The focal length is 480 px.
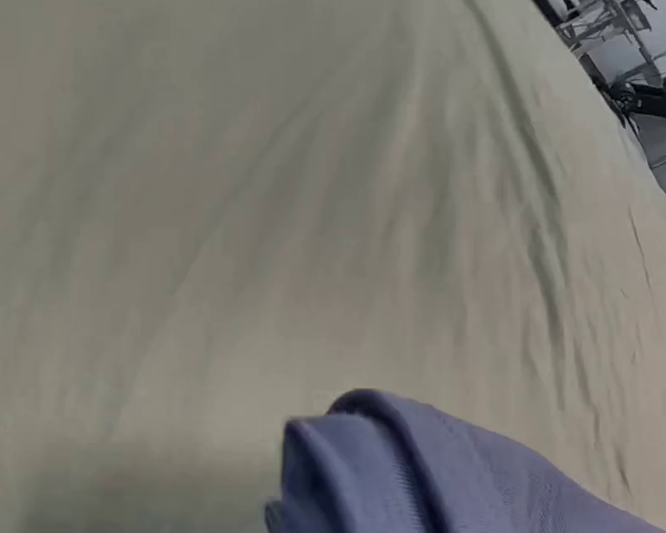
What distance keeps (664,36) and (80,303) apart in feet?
21.145

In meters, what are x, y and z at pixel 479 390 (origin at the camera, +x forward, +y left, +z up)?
(0.189, -0.061, -0.052)

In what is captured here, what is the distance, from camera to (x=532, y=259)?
0.282 metres

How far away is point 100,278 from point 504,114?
34.7 centimetres

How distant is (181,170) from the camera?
150 mm

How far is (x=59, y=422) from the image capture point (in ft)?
0.312

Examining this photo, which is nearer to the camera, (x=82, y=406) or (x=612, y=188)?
(x=82, y=406)

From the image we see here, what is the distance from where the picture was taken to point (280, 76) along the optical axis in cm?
20.3

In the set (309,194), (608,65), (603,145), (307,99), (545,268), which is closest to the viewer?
(309,194)

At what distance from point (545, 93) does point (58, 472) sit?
23.35 inches

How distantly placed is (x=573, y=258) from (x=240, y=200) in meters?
0.280

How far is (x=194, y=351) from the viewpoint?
0.408 ft

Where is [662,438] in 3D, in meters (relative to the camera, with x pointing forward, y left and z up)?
(0.328, -0.290, -0.145)

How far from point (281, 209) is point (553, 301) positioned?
0.635 ft

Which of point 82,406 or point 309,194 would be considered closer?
point 82,406

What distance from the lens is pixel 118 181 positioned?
0.134 meters

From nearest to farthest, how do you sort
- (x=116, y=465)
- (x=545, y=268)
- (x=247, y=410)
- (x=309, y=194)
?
(x=116, y=465) → (x=247, y=410) → (x=309, y=194) → (x=545, y=268)

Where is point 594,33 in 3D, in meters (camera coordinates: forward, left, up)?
(3.546, -2.085, 2.236)

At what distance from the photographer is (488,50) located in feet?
1.436

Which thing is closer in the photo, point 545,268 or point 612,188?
point 545,268

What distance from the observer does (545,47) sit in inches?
27.70

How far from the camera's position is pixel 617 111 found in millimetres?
2368

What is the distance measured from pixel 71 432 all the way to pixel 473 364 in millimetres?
157
